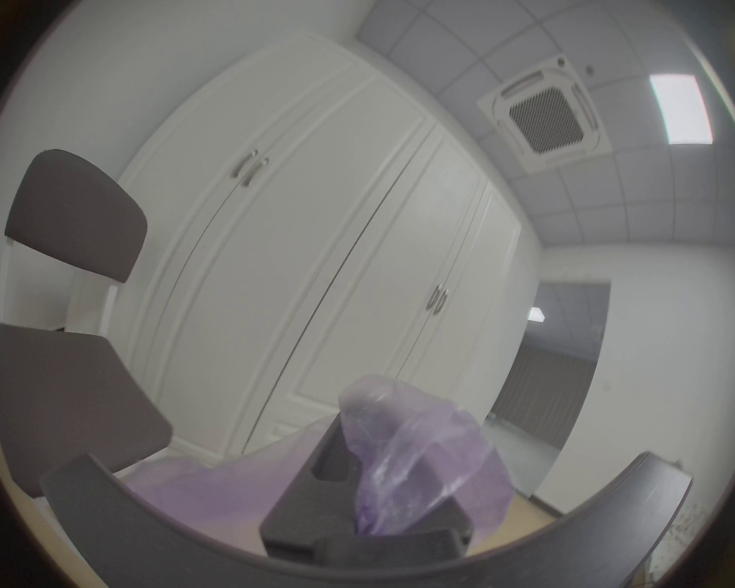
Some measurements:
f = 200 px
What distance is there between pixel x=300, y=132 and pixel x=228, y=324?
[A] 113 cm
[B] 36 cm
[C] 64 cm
C

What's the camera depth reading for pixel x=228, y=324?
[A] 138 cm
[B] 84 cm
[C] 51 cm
C

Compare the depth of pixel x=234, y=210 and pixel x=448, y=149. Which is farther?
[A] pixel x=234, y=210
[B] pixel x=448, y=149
B

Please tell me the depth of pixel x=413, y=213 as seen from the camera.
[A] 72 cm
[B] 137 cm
A

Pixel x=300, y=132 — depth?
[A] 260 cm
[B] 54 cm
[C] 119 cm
B

